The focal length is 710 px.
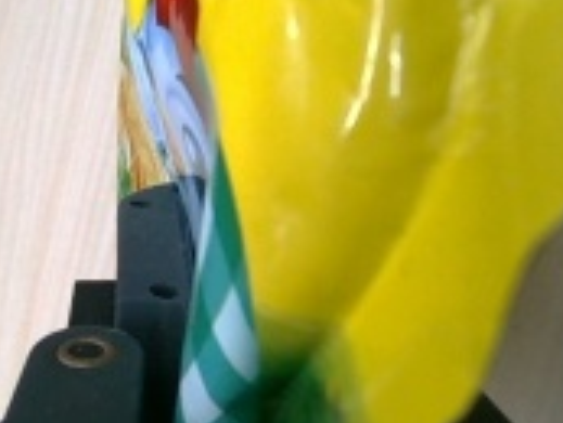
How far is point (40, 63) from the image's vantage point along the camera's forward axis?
0.316 meters

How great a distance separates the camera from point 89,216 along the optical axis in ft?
0.885

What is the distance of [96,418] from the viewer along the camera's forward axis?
0.065m

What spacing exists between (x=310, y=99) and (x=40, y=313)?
25.1 centimetres

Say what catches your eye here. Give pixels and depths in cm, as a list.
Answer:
- foil (444,115): 5.2 cm

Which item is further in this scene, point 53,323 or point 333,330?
point 53,323

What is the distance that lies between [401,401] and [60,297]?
0.784 feet

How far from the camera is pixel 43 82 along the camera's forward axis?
31.1cm

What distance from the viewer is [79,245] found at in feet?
0.886

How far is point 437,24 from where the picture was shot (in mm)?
51

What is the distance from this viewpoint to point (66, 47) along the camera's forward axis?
0.996ft

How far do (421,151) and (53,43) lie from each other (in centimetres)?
29.2

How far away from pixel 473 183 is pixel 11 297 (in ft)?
0.916

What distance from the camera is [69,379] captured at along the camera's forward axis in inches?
2.80

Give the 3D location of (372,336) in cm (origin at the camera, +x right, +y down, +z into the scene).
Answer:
(0.7, 1.0, 5.7)

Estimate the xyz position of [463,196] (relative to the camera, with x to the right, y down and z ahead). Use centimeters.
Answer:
(1.2, -0.1, 5.2)
